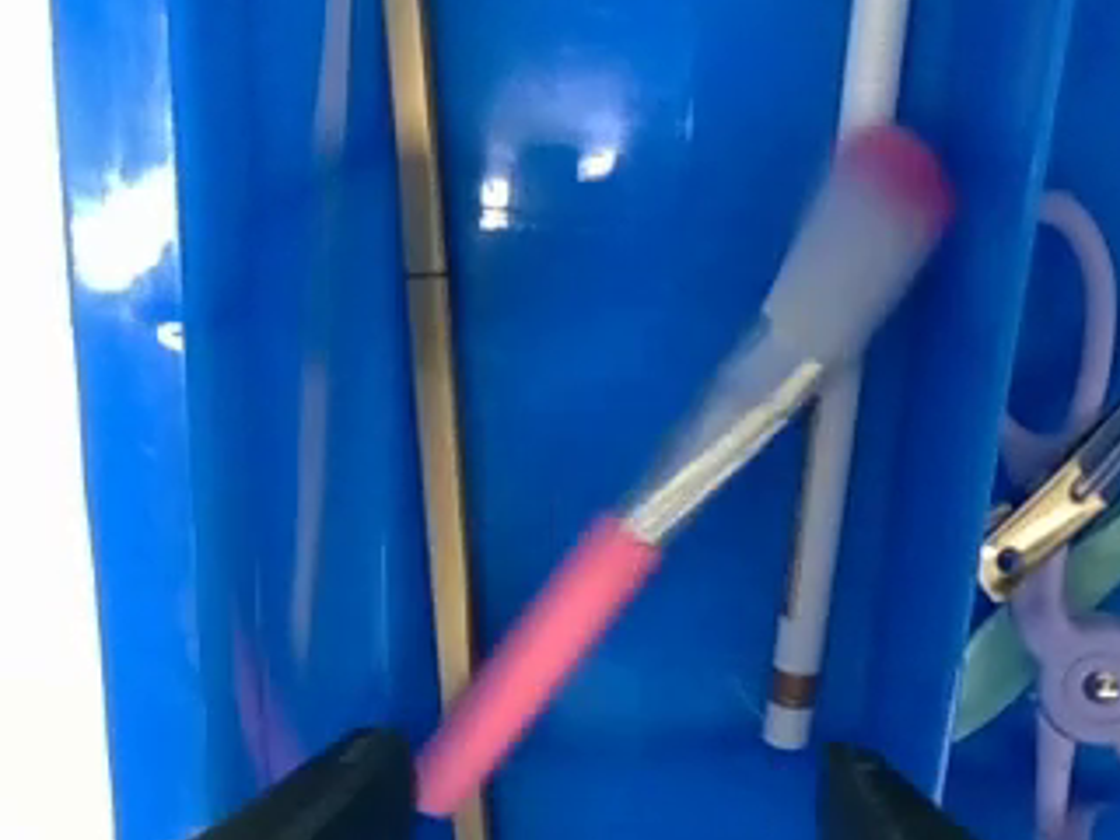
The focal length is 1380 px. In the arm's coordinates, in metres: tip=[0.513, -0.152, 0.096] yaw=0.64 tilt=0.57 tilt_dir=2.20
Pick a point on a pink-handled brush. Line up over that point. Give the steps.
Pink-handled brush: pixel (663, 481)
Where the gripper would land: (618, 623)
Error right in the picture ≈ 0.006 m
Error up in the picture ≈ 0.021 m
Picture right, in the arm's axes = (cos(yaw), sin(yaw)) = (cos(0.64), sin(0.64)) = (0.802, 0.597)
Picture up, in the arm's axes = (-sin(yaw), cos(yaw)) = (-0.597, 0.802)
Move = error right × picture right + error up × picture up = 0.006 × (0.802, 0.597) + 0.021 × (-0.597, 0.802) = (-0.008, 0.020) m
Target = tip + move = (0.513, -0.152) + (-0.008, 0.020) = (0.505, -0.132) m
Length of the move = √((-0.008)² + 0.020²) = 0.022 m
Lined up to begin with (within 0.02 m)? 0.022 ≥ 0.02, so no
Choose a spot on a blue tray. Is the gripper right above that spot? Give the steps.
Blue tray: pixel (138, 288)
Where the gripper would land: (618, 623)
Error right in the picture ≈ -0.043 m
Error up in the picture ≈ 0.051 m
Picture right, in the arm's axes = (cos(yaw), sin(yaw)) = (cos(0.64), sin(0.64)) = (0.802, 0.597)
Picture up, in the arm's axes = (-sin(yaw), cos(yaw)) = (-0.597, 0.802)
Move = error right × picture right + error up × picture up = -0.043 × (0.802, 0.597) + 0.051 × (-0.597, 0.802) = (-0.065, 0.015) m
Target = tip + move = (0.513, -0.152) + (-0.065, 0.015) = (0.448, -0.137) m
Length of the move = √((-0.065)² + 0.015²) = 0.067 m
Lined up (within 0.02 m)? 0.067 ≥ 0.02, so no
